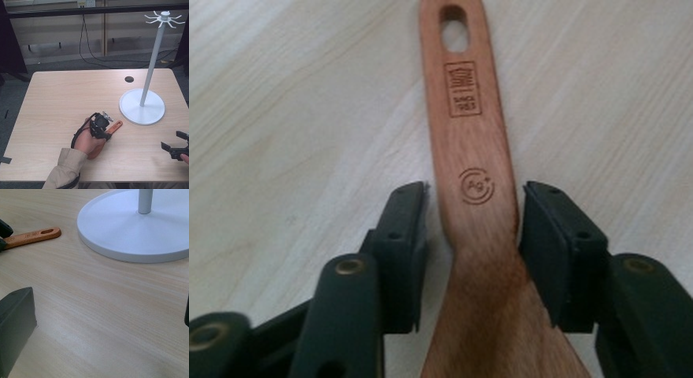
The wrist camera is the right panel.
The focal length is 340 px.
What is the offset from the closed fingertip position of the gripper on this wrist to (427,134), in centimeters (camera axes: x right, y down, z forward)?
(-1.5, -2.6, 0.5)

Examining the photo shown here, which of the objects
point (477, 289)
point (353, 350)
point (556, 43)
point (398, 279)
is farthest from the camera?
point (556, 43)

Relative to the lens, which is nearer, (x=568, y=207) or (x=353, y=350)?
(x=353, y=350)

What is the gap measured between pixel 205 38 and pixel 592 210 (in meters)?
0.152

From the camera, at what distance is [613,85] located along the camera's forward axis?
0.402 feet

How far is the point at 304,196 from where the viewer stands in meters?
0.114

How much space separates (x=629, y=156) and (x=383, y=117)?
86 millimetres

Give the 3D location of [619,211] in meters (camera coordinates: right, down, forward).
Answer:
(0.060, 0.008, 0.113)

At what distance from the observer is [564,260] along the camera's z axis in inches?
2.67

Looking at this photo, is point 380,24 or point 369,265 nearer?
point 369,265

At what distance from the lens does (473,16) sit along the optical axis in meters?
0.122

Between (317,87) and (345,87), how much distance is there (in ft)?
0.033

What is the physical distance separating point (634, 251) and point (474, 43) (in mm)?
88

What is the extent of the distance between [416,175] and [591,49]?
80 mm

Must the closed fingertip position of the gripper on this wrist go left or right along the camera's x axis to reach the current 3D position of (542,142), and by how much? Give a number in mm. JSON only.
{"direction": "right", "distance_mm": 25}

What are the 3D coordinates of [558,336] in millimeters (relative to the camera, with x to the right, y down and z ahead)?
(31, 39, 90)

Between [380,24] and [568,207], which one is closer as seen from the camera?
[568,207]

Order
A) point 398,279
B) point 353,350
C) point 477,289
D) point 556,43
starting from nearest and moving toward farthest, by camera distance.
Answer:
point 353,350 < point 398,279 < point 477,289 < point 556,43

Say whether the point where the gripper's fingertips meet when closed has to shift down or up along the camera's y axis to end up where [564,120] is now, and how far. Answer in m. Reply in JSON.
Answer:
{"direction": "up", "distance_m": 0.032}

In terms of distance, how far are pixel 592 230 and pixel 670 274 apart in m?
0.015

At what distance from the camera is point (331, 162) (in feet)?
0.382

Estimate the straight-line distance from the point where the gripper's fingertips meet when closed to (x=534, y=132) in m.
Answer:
0.035

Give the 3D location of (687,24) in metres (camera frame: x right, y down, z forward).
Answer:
(0.093, -0.062, 0.128)

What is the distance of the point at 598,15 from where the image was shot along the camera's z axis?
0.422 feet

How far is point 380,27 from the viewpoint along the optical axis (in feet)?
0.418

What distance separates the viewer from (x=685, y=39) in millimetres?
127

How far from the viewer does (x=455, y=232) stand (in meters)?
0.106
